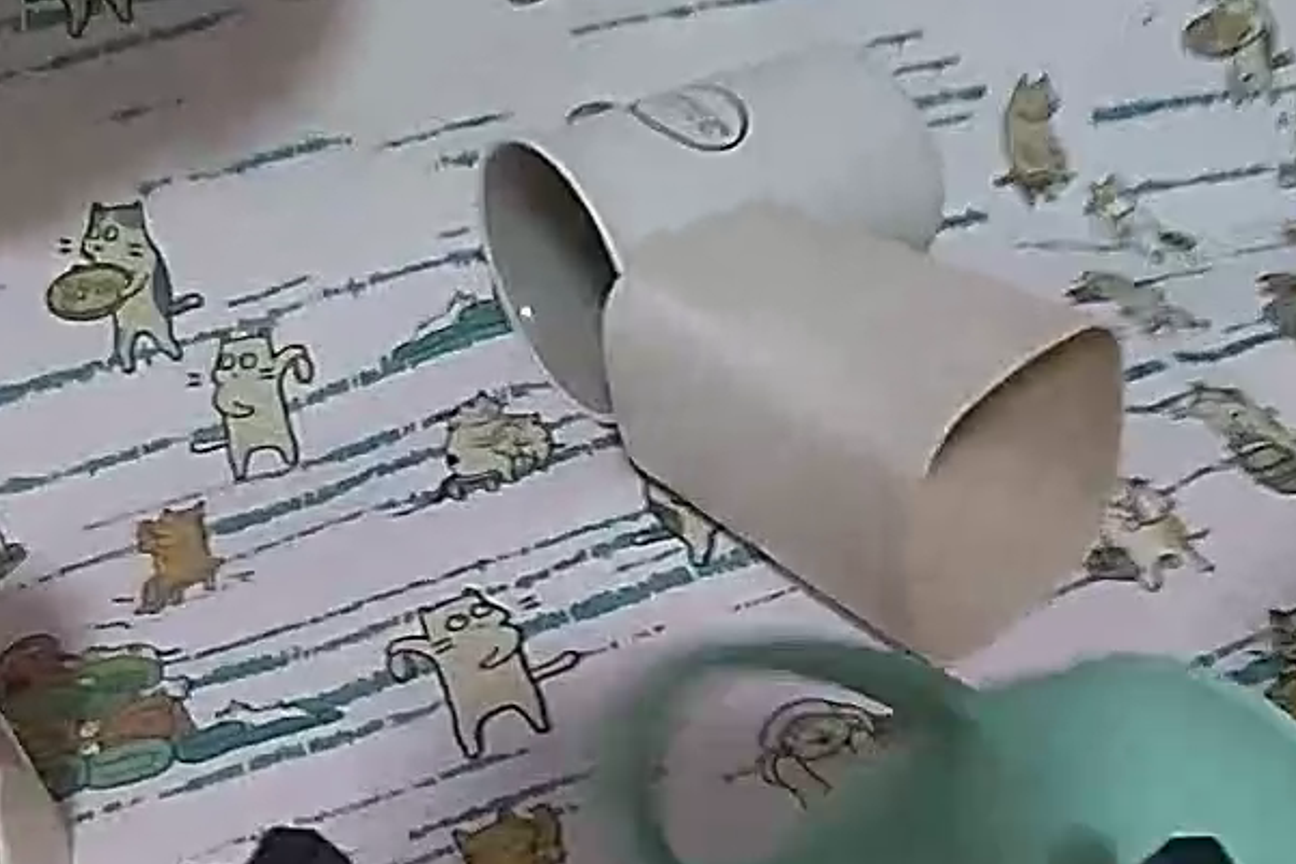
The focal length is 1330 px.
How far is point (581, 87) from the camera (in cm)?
39.4
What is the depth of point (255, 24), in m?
0.346
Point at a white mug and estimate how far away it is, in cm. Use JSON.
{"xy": [816, 130], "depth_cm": 34.1}
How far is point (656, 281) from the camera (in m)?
0.298
